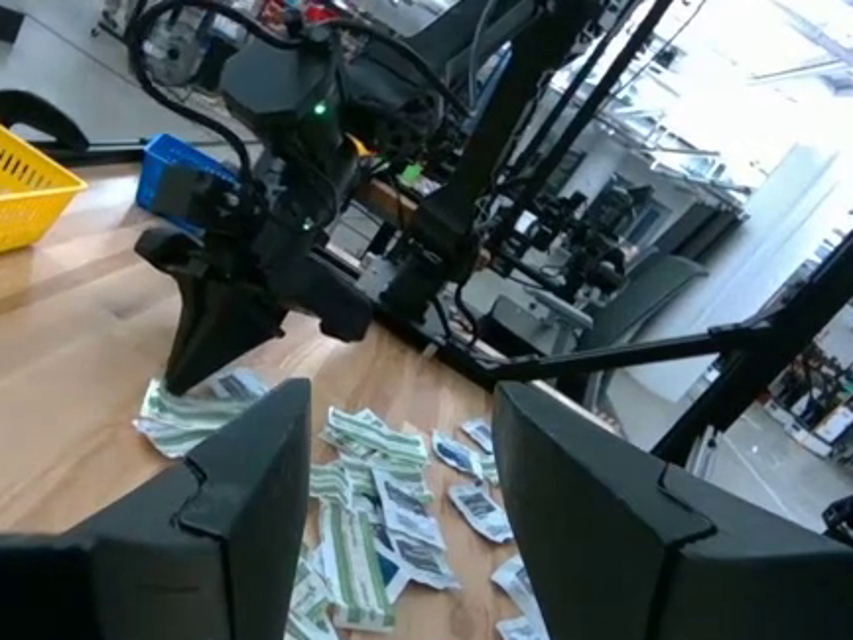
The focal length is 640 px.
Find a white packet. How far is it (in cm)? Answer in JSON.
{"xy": [483, 512], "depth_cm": 49.6}
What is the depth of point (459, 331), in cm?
80.7
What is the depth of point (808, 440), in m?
3.979
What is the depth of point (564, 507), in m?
0.077
